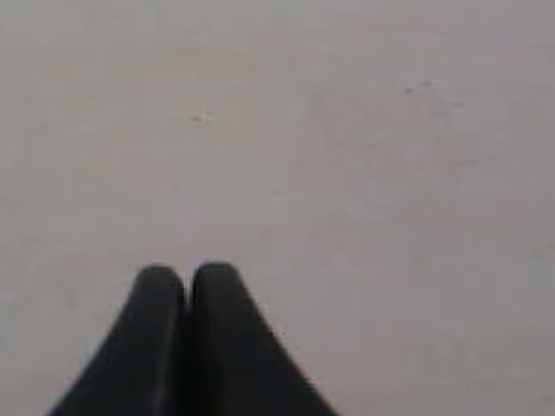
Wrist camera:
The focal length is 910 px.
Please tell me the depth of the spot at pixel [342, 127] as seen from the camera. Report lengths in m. 0.432
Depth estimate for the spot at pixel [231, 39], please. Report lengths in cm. 48.5
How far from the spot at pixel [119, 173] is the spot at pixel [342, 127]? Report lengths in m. 0.107
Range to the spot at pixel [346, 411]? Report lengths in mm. 319
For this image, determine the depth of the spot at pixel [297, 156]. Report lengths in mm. 415
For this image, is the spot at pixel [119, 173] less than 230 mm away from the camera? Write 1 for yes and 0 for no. 0
